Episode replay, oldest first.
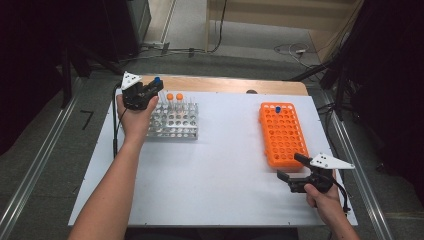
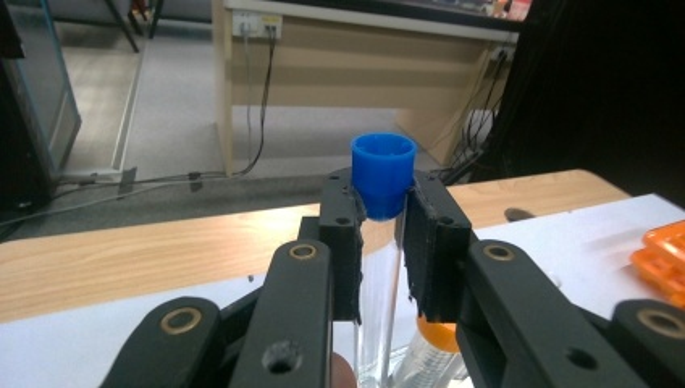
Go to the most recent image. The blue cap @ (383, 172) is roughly 0.7 inches across.
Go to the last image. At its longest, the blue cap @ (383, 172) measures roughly 1.1 inches.
